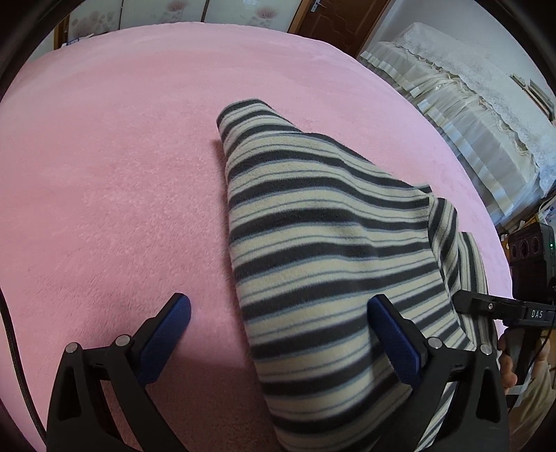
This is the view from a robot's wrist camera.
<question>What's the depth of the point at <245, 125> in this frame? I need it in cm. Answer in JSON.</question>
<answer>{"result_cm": 13}</answer>
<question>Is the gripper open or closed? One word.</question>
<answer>Open</answer>
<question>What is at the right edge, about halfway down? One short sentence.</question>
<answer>It is a black gripper-like device with a hand at it.</answer>
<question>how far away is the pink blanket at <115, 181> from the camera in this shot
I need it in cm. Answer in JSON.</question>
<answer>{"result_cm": 11}</answer>
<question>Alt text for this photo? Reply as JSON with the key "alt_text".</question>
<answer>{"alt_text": "A black-and-beige striped cloth item on a pink surface, seen from above a gripper's dark fingers"}</answer>
